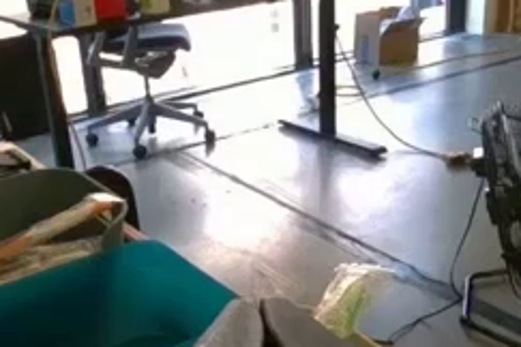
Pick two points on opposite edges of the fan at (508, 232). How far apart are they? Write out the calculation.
Physical size ≈ 61.8 cm
Edges: (505, 112), (511, 345)
Size in the image = √((511 − 505)² + (345 − 112)²) = 233 px
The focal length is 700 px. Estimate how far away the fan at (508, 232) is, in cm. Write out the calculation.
Depth = focal length × physical size ÷ size in the image = 700 × 61.8 ÷ 233 = 185.7 cm
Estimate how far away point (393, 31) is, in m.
4.43
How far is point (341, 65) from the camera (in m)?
4.17
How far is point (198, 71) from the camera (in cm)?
409.1
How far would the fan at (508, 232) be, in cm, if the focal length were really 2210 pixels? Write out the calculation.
Depth = focal length × physical size ÷ size in the image = 2210 × 61.8 ÷ 233 = 586.2 cm
